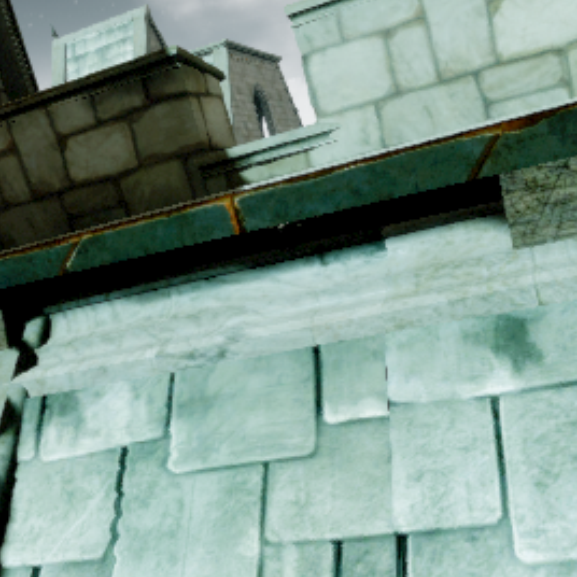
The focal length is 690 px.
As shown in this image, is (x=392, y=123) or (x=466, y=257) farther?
(x=392, y=123)

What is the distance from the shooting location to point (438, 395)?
1693 mm

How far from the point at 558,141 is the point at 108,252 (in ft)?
4.45

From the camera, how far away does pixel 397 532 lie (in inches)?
63.0

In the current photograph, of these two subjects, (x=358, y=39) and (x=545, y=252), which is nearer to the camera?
(x=545, y=252)

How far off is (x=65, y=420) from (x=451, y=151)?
1419 millimetres

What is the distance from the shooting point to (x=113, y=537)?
199 centimetres

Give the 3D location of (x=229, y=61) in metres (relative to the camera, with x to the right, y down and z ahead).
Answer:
(-2.51, -10.59, 34.02)

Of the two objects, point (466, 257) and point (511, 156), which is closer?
point (511, 156)

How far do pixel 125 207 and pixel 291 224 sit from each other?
398cm

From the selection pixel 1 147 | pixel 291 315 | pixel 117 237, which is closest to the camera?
pixel 291 315

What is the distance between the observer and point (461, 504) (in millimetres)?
1545

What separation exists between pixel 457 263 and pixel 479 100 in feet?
10.1

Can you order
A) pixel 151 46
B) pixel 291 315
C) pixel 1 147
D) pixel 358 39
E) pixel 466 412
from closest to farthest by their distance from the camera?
1. pixel 466 412
2. pixel 291 315
3. pixel 358 39
4. pixel 1 147
5. pixel 151 46

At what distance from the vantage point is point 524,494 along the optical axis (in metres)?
1.49

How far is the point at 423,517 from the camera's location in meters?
1.58

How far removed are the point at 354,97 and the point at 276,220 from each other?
3116 mm

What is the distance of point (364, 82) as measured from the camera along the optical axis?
4.80 m

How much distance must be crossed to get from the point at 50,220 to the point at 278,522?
190 inches

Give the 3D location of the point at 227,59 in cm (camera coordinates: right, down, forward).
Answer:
(-260, -1063, 3385)

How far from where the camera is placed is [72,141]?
19.0 feet

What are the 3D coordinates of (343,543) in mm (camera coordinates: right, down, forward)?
(141, 632, 1661)

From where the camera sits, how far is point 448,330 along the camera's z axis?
1746 mm
